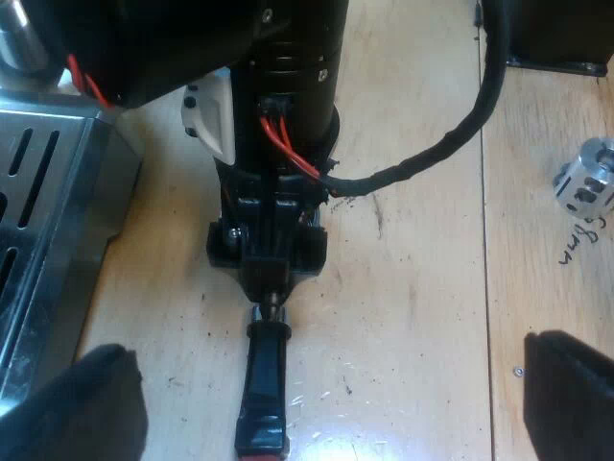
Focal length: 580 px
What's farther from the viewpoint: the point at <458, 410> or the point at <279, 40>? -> the point at <458, 410>
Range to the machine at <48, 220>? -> approximately 32 cm
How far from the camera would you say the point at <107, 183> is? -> approximately 35 cm
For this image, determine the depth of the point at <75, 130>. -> approximately 35 cm
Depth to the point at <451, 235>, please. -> approximately 39 cm
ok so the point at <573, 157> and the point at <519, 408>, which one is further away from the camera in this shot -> the point at <573, 157>
